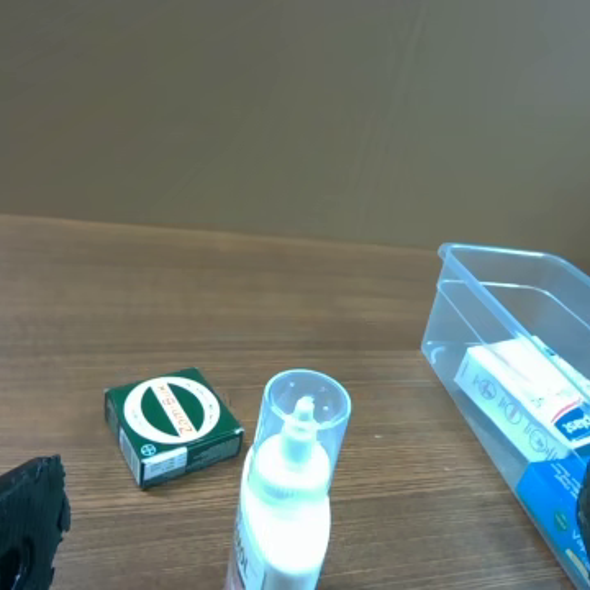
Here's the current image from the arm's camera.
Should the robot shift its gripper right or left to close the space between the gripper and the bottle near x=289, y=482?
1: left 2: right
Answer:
1
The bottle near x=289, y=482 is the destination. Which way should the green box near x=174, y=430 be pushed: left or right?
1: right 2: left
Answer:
1
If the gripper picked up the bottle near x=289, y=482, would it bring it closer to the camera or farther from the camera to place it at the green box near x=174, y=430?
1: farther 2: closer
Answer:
1
